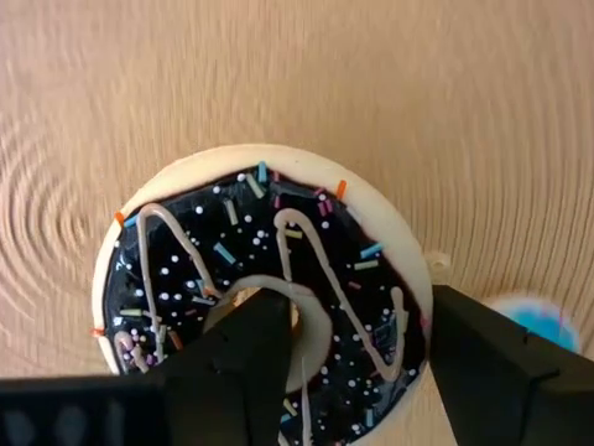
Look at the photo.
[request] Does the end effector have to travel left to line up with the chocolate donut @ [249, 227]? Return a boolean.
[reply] True
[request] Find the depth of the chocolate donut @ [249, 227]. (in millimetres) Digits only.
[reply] 80
